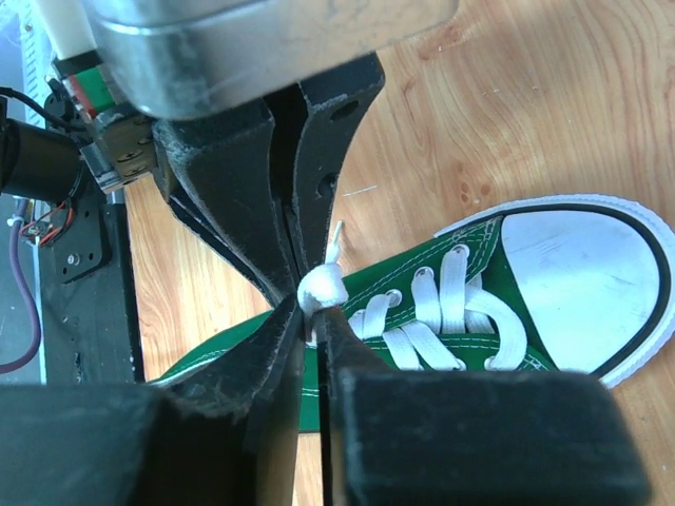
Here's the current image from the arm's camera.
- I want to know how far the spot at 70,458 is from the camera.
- 30 mm.
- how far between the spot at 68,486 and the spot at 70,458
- 2 mm.
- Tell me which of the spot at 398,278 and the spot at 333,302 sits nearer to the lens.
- The spot at 333,302.
